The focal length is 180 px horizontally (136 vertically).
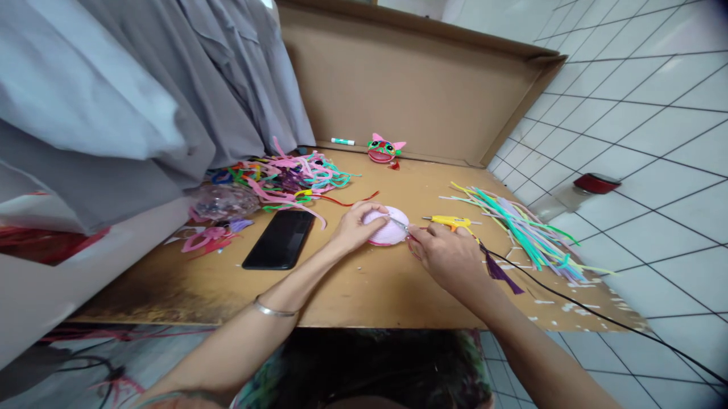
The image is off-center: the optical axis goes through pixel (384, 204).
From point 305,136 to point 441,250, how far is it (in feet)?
2.025

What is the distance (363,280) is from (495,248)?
0.324 meters

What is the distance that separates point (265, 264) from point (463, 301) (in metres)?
0.310

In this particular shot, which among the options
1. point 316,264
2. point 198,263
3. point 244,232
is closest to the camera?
point 316,264

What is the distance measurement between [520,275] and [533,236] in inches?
6.13

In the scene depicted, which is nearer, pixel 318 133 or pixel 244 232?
pixel 244 232

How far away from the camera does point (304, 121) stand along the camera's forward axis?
0.549 metres

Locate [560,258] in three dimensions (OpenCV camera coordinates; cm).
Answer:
(40.1, 16.2, 40.5)

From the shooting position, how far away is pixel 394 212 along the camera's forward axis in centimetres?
32.8

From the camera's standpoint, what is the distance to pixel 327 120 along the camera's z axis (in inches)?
29.32

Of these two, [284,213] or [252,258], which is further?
[284,213]

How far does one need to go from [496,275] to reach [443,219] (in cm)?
18.6

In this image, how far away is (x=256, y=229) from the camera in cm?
36.7

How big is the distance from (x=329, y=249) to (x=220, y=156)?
30.0cm

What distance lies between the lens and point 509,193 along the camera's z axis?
68.2 cm

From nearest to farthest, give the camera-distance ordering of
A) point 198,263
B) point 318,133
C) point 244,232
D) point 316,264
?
point 316,264, point 198,263, point 244,232, point 318,133

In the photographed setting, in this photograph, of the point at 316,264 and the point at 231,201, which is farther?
the point at 231,201

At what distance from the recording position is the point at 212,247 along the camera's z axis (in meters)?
0.325

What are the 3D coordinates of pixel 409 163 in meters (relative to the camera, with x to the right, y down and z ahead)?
(0.104, -0.224, 0.738)

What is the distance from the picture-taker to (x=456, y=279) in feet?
0.644

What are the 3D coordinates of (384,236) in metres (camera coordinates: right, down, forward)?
(-0.001, 0.075, 0.316)

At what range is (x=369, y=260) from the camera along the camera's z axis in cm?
34.7

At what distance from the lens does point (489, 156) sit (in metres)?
0.839
